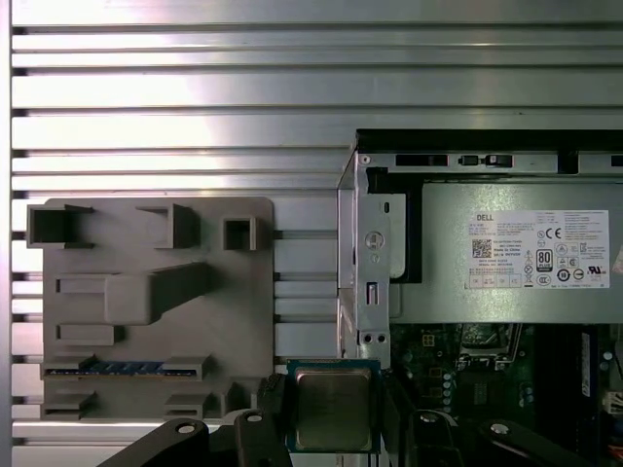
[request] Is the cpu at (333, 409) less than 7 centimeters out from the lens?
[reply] no
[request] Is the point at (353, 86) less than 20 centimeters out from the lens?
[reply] no
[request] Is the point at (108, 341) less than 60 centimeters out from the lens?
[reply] yes
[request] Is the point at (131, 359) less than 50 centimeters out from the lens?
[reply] yes
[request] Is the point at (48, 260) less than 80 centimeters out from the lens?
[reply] yes
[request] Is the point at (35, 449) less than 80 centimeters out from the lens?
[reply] yes
